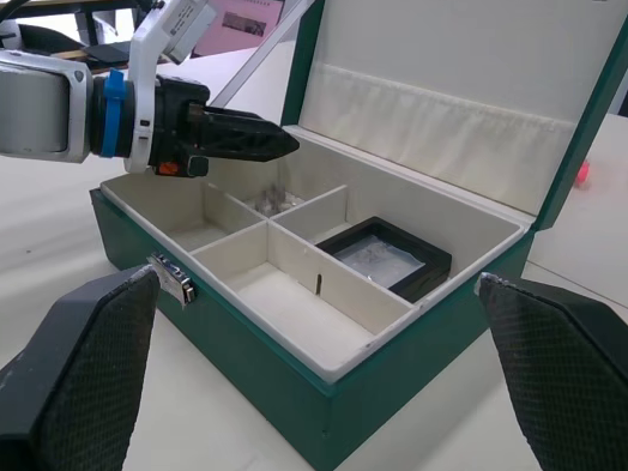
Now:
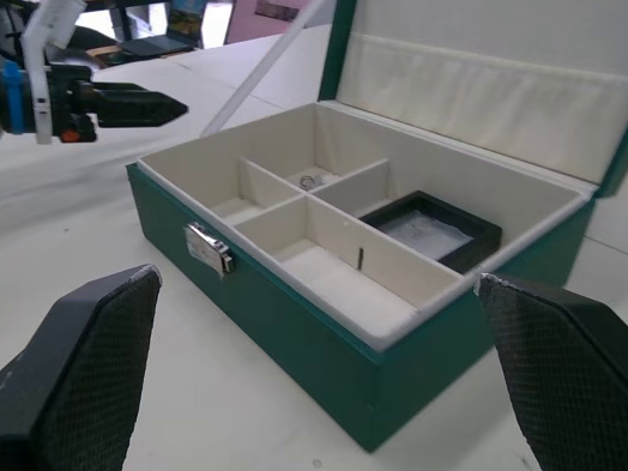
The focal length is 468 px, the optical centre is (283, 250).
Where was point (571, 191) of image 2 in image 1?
[512, 223]
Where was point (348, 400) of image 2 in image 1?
[302, 427]
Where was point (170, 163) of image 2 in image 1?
[133, 189]
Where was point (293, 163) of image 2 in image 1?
[256, 186]
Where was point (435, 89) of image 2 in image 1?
[391, 120]
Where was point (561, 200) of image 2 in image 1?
[504, 232]
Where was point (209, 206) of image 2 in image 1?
[171, 234]
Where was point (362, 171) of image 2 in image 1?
[322, 198]
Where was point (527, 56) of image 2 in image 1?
[475, 95]
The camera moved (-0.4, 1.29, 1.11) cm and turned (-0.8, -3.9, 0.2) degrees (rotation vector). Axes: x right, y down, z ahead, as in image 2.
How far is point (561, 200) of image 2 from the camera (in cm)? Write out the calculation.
Same point in image 1: (504, 232)
Lens distortion: small
Without the rotation = (504, 232) rotated by (0.8, 3.9, -0.2) degrees = (544, 224)
Disparity in y = 224 - 200 = 24 px
Pixels from centre = 224 - 250 = -26 px
Depth = (focal length · move down - pixels from centre · move ahead) / disparity = (468 · 1.29 - (-26) · 1.11) / 24 = (603.72 - (-28.86)) / 24 = 632.58 / 24 = 26.4 cm
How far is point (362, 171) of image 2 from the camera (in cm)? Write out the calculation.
Same point in image 1: (322, 198)
Lens distortion: small
Without the rotation = (322, 198) rotated by (0.8, 3.9, -0.2) degrees = (354, 191)
Disparity in y = 191 - 171 = 20 px
Pixels from centre = 191 - 250 = -59 px
Depth = (focal length · move down - pixels from centre · move ahead) / disparity = (468 · 1.29 - (-59) · 1.11) / 20 = (603.72 - (-65.49)) / 20 = 669.21 / 20 = 33.5 cm
